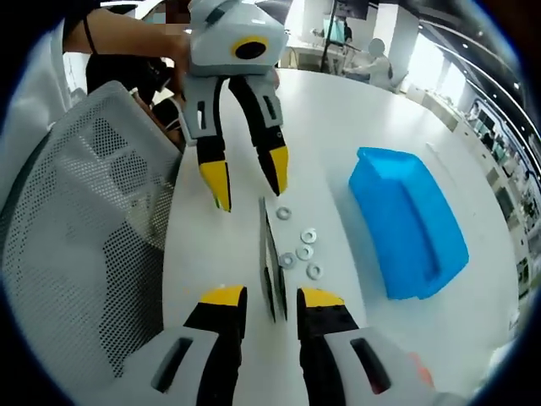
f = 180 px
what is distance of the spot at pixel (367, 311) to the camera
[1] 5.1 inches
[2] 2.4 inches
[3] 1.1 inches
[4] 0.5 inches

[1] 5.1 inches

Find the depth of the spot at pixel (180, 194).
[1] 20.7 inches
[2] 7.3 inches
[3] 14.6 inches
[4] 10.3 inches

[2] 7.3 inches

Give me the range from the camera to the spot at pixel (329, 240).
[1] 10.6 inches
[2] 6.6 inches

[2] 6.6 inches

